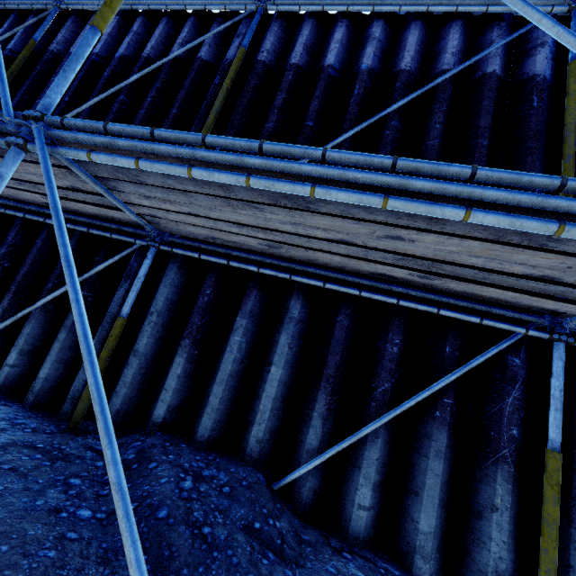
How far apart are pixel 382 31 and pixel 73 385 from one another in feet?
19.4

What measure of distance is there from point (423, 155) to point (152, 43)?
15.3ft

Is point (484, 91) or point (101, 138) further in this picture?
point (484, 91)

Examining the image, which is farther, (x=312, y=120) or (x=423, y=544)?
(x=312, y=120)

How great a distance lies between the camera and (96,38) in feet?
7.12

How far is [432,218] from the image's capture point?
5.38 ft

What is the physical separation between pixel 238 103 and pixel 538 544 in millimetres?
5467

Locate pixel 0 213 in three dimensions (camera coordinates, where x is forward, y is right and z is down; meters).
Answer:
(4.05, -4.04, -1.04)

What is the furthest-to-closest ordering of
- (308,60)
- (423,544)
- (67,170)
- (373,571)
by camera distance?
1. (308,60)
2. (67,170)
3. (423,544)
4. (373,571)

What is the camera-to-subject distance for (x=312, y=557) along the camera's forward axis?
196cm

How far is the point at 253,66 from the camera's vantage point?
4191 millimetres

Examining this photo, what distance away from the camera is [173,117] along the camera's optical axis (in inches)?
160

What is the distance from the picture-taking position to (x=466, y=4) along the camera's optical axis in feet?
12.2

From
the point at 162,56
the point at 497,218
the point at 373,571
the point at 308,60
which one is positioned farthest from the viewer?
the point at 162,56

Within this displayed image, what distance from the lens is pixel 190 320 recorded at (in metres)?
3.08

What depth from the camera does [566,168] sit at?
279cm

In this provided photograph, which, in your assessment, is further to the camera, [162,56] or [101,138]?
[162,56]

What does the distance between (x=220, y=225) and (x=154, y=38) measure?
4.36 m

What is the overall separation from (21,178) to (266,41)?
371cm

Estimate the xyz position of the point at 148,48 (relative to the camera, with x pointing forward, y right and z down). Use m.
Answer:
(4.62, -2.23, -3.85)

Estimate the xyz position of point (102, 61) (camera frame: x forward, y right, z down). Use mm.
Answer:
(4844, -3126, -3807)

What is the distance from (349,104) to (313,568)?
14.9 ft

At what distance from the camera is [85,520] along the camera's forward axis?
173 centimetres
